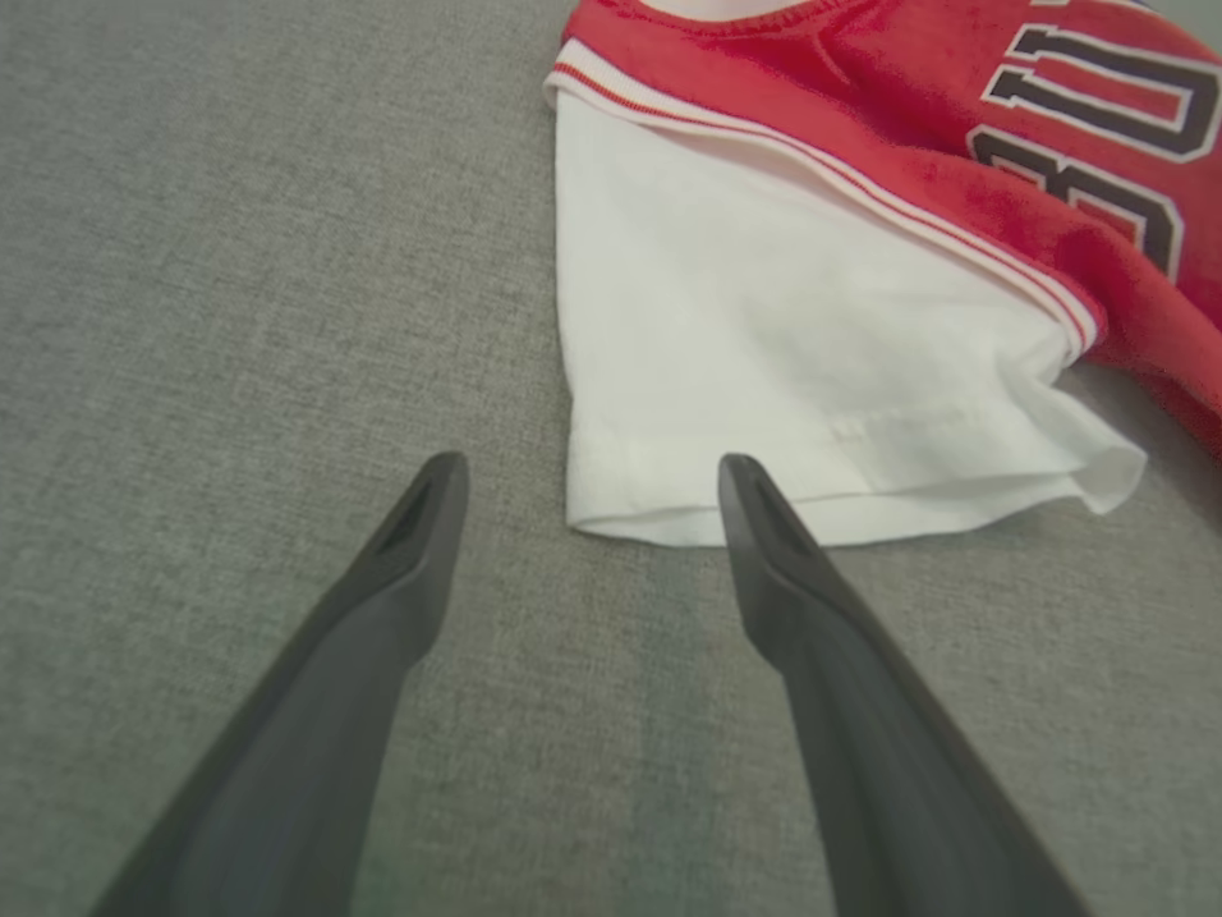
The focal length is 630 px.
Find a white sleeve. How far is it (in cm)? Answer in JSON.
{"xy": [782, 337], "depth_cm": 14.2}
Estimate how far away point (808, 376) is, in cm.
13.9
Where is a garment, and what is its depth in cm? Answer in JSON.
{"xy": [1032, 132], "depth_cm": 17.5}
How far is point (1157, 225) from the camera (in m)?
0.157
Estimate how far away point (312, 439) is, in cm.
11.4
